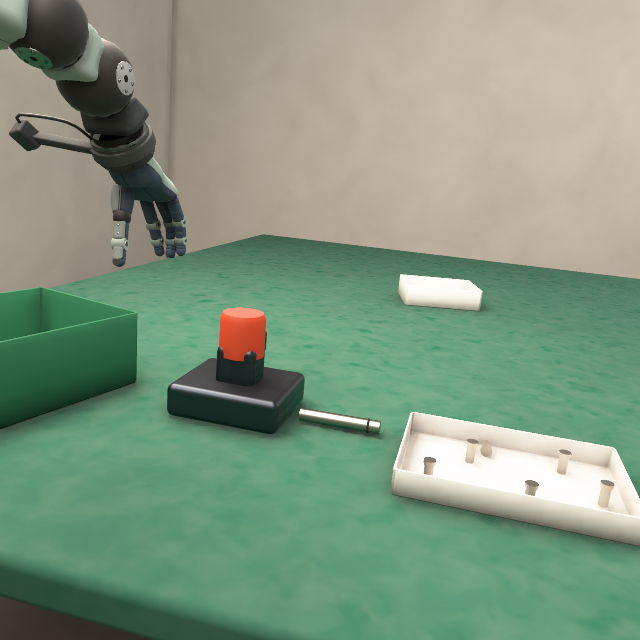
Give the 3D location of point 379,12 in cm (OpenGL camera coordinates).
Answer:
(30.8, 159.1, -317.9)

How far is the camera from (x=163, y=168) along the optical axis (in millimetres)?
3608

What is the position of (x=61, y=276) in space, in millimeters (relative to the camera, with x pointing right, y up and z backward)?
(-1199, 202, -2849)

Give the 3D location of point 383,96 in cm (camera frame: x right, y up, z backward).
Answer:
(33.7, 118.8, -326.4)

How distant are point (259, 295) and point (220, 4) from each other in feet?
7.757

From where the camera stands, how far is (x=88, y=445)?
0.788 metres

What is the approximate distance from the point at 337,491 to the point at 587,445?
36.7 cm

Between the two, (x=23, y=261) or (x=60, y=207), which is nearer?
(x=23, y=261)

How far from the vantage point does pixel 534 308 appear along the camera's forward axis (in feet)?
6.228

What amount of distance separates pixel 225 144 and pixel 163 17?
2.431 ft

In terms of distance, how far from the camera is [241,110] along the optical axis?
11.396 ft

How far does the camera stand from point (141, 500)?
2.216 feet

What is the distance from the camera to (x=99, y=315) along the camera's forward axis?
1.027 m

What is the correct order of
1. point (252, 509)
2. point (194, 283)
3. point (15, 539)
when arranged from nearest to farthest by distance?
1. point (15, 539)
2. point (252, 509)
3. point (194, 283)

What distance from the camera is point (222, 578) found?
0.563 metres

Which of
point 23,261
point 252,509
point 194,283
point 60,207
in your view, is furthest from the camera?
point 60,207

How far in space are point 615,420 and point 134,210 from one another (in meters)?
2.889

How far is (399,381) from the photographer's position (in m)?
1.131

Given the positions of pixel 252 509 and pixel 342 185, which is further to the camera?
pixel 342 185

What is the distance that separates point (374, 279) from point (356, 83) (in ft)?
5.236

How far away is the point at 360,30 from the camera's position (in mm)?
3221

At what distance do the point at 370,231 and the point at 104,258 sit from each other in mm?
1430

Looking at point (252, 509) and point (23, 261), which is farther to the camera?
point (23, 261)
